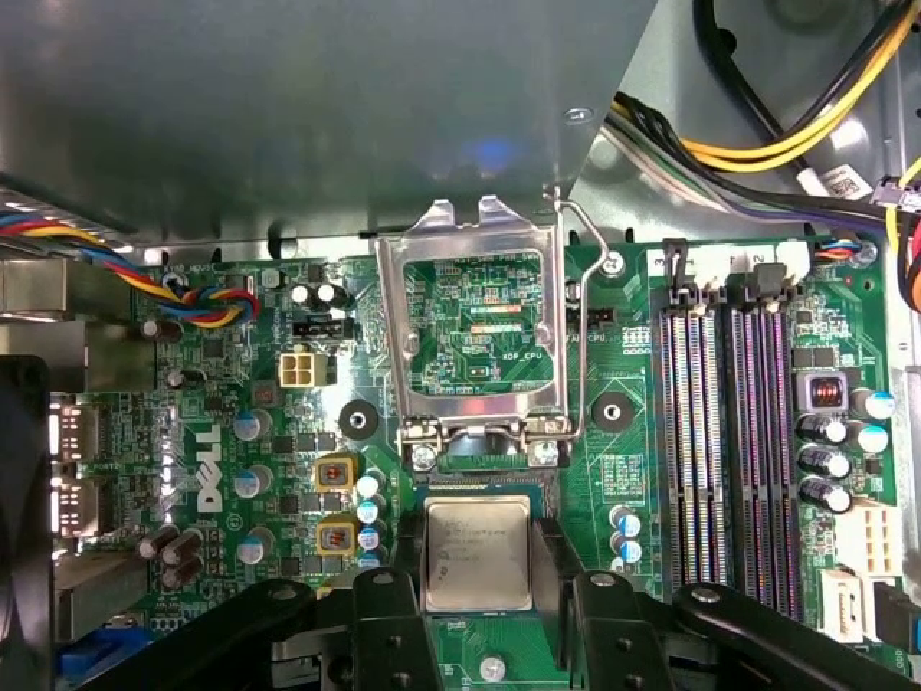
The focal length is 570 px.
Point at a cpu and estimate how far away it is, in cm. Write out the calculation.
Pixel: (478, 559)
Opposite edges: (477, 497), (477, 612)
Apparent size = 612 - 497 = 115 px
True size ≈ 3.3 cm
Distance from the camera = focal length × true size / apparent size = 570 × 3.3 / 115 = 16.4 cm
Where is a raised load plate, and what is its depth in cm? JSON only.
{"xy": [478, 339], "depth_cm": 17.1}
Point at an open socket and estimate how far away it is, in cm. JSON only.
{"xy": [485, 478], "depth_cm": 16.7}
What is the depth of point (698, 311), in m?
0.162
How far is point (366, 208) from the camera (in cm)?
15.5
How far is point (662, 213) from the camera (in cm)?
17.8
